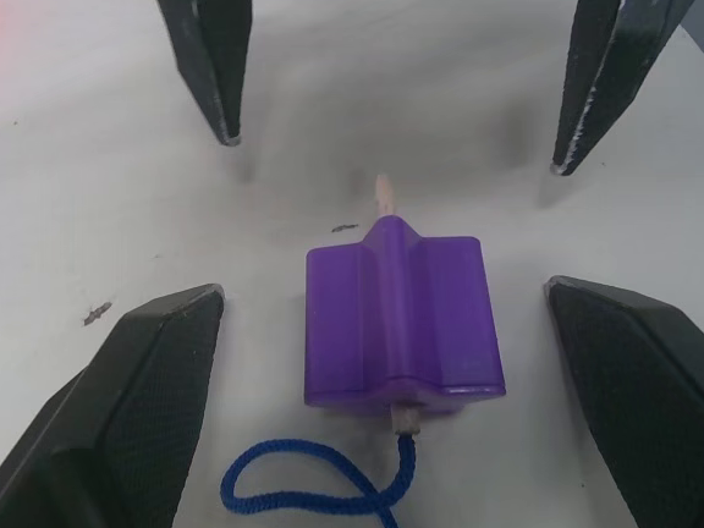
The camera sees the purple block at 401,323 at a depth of 3.0in.
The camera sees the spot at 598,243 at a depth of 4.2in.
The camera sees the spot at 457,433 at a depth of 3.7in.
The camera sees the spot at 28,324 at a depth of 4.5in.
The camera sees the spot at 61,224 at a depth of 4.9in.
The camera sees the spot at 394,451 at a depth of 3.6in.
